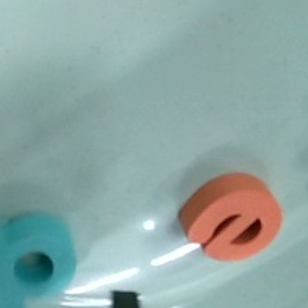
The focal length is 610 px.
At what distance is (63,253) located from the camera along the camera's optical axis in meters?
0.166

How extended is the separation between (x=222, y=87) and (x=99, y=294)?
0.074 metres

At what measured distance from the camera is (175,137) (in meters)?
0.161

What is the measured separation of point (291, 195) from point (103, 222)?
5.4cm

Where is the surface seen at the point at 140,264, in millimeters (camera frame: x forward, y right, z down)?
(182, -4, 32)

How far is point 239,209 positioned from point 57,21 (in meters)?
0.072

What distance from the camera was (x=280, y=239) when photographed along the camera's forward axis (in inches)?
7.32

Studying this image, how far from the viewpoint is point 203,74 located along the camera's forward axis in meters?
0.152

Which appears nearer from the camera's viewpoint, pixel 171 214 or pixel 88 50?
pixel 88 50

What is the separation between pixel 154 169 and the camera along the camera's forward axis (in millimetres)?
165

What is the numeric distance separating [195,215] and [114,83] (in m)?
0.045

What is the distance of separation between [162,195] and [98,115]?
3.2 centimetres

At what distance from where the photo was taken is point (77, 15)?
0.450ft

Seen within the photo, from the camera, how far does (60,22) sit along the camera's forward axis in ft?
0.450

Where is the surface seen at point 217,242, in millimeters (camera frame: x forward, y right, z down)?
(175, 17, 24)

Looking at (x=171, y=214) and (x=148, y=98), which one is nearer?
(x=148, y=98)

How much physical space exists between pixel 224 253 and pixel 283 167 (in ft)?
0.097

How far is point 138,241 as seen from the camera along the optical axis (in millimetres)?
177

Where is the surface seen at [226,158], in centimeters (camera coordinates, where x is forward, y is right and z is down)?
(16.8, 1.9, 0.1)

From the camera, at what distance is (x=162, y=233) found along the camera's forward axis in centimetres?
17.7
